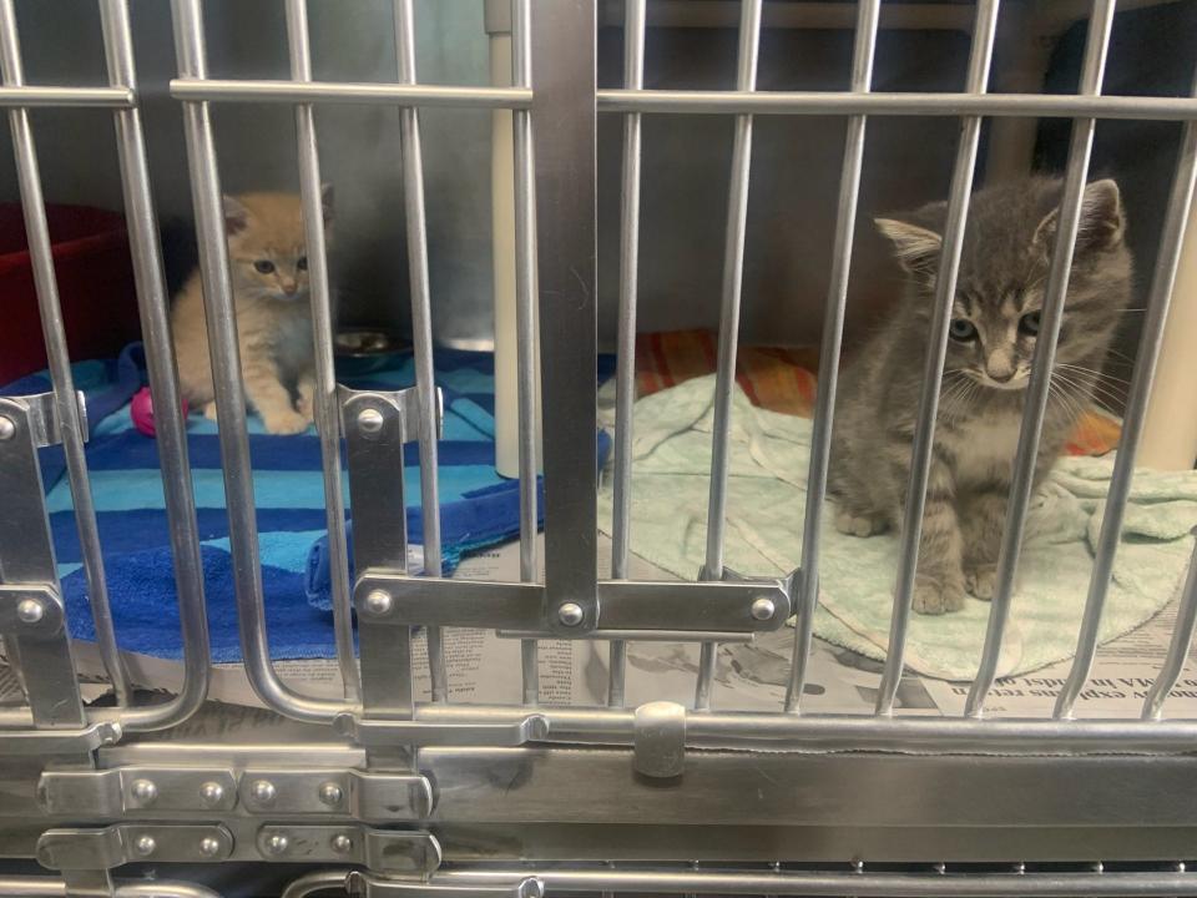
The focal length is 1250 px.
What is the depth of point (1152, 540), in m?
0.684
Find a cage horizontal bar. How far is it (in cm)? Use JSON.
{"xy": [530, 604], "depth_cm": 45.5}
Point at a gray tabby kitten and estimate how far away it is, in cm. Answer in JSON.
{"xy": [976, 376], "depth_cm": 59.9}
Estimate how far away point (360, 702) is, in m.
0.470
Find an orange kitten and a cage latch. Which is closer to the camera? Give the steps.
Orange kitten: pixel (258, 313), depth ≈ 93.5 cm
Cage latch: pixel (353, 847), depth ≈ 48.3 cm
Compare the depths: 48.3 < 93.5
Closer: cage latch
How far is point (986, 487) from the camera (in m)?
0.665
